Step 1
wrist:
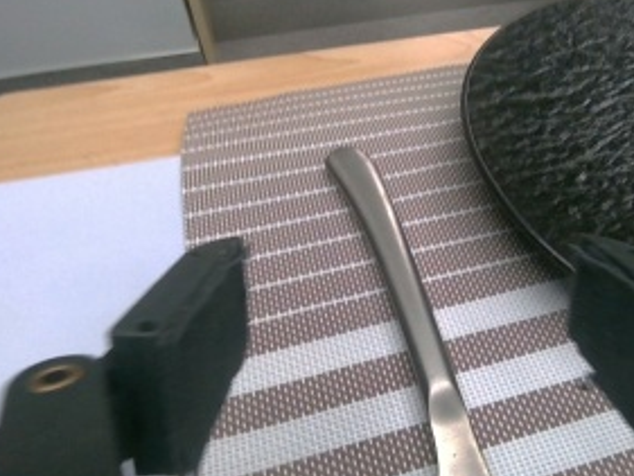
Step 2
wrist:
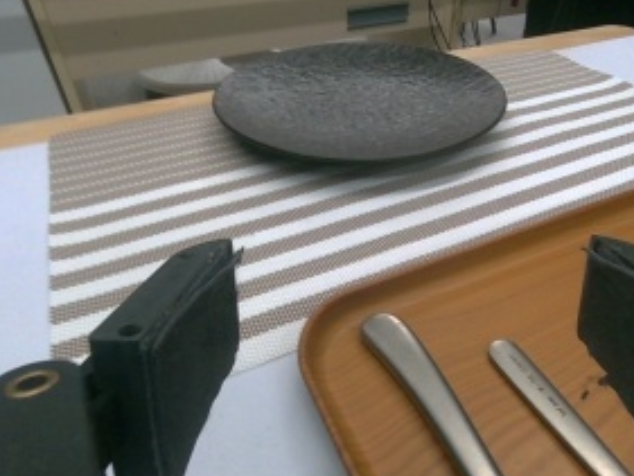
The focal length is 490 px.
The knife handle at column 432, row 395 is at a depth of 17 centimetres.
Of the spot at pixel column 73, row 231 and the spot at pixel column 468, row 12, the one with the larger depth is the spot at pixel column 468, row 12.
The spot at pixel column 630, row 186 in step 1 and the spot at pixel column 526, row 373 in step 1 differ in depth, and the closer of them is the spot at pixel column 526, row 373 in step 1.
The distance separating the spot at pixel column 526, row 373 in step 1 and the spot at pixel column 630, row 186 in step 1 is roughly 9 centimetres.
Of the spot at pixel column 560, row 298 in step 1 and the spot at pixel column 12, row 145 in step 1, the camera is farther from the spot at pixel column 12, row 145 in step 1.
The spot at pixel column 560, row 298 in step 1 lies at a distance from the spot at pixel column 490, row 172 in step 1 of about 5 centimetres.
